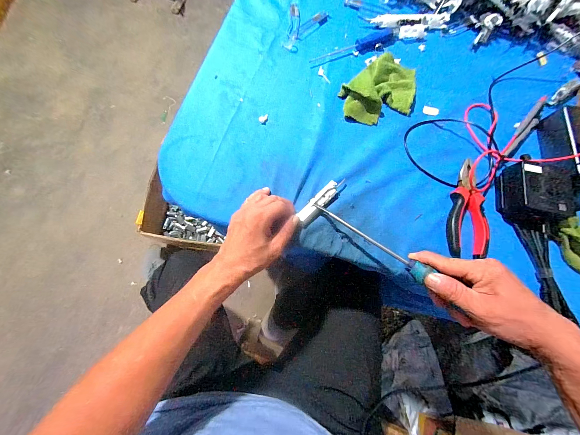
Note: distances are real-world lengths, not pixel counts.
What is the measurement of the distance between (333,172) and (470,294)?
236mm

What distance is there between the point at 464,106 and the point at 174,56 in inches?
51.55

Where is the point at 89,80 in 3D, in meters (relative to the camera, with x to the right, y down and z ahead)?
(-0.934, -0.639, 1.143)

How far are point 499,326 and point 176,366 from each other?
34.3 cm

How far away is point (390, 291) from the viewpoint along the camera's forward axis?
0.94 meters

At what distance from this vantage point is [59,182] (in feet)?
3.31

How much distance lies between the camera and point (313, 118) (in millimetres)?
416

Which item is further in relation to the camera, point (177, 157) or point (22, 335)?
point (22, 335)

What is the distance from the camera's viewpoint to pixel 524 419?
705mm

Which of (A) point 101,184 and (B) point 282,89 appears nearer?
(B) point 282,89

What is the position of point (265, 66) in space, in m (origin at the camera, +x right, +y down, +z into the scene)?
(-0.044, -0.274, 0.445)

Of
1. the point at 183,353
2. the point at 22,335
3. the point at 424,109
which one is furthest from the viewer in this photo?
the point at 22,335

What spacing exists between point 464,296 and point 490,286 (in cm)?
2.7

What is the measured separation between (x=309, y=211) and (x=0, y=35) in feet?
6.20

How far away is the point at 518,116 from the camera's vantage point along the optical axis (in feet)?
1.43

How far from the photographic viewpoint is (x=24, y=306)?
859 mm

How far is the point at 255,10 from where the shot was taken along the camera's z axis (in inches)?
18.88

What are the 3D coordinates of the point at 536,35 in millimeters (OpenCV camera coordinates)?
(486, -359, 484)

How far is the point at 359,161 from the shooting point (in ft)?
1.31

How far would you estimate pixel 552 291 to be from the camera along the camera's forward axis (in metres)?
0.34

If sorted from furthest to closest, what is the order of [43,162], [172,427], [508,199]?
[43,162]
[508,199]
[172,427]

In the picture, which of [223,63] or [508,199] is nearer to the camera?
[508,199]

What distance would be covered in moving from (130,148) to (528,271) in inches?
51.49
